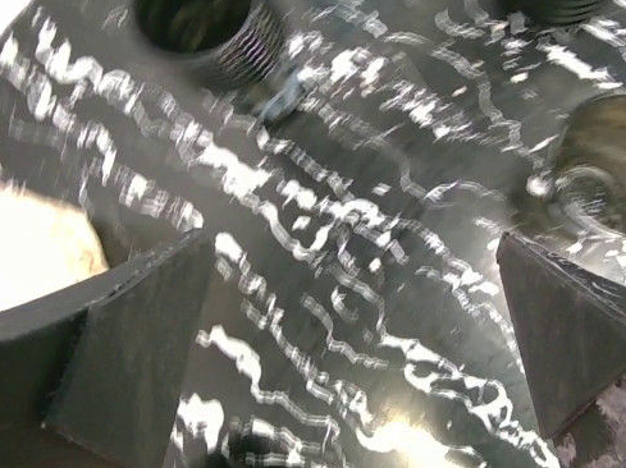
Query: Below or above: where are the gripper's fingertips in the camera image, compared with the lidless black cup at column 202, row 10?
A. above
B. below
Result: B
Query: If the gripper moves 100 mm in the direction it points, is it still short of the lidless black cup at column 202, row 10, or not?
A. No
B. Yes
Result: B
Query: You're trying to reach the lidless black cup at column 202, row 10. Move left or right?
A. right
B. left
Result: B
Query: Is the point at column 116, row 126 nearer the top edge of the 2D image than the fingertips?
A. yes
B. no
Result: A
